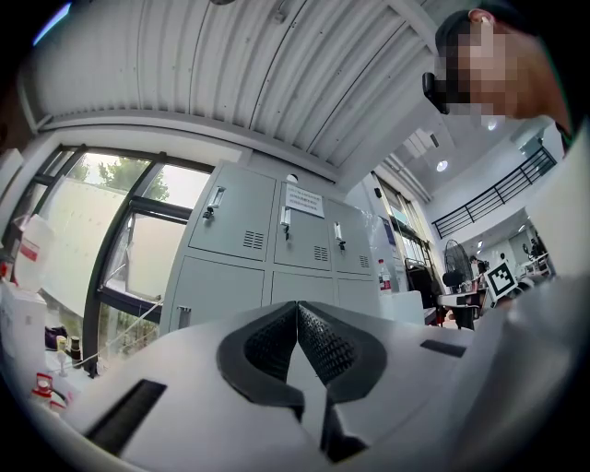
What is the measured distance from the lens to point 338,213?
0.784 metres

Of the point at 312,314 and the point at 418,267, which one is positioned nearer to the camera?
the point at 312,314

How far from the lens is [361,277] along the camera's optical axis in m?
0.657

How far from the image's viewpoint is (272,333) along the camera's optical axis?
0.253 feet

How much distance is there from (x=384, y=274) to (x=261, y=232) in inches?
30.65

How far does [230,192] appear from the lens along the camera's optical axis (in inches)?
20.90

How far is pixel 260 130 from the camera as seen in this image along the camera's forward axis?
1.349m

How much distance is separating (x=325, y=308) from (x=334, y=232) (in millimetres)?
632

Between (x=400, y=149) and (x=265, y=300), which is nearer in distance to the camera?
(x=265, y=300)

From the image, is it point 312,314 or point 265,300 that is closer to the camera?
point 312,314

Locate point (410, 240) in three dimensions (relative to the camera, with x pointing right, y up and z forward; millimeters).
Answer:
(3148, -141, 3140)

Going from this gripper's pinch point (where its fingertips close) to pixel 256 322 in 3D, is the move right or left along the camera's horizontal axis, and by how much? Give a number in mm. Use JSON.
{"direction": "left", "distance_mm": 31}

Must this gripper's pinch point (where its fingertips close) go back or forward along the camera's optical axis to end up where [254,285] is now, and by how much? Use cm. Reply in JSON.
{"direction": "forward", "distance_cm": 32.1}

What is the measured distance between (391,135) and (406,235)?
2.969m

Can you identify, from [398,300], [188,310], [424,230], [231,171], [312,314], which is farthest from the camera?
[424,230]

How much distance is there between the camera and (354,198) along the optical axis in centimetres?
189.9

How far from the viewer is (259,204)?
571mm

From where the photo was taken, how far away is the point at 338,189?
5.937ft

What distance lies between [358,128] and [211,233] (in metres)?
1.800

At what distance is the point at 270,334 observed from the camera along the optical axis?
2.96 inches

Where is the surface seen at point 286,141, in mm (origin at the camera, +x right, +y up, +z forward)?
(-100, 1121, 1483)

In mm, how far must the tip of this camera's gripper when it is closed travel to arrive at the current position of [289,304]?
14

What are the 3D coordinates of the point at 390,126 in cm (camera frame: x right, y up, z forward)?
(97.1, 110.1, 103.1)

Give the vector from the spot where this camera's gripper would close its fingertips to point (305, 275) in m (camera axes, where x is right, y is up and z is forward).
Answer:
(0.035, -0.103, 0.417)

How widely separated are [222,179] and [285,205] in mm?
300

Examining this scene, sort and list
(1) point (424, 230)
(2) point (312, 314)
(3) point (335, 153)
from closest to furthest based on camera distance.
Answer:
(2) point (312, 314) < (3) point (335, 153) < (1) point (424, 230)

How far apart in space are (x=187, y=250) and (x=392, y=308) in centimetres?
95.0
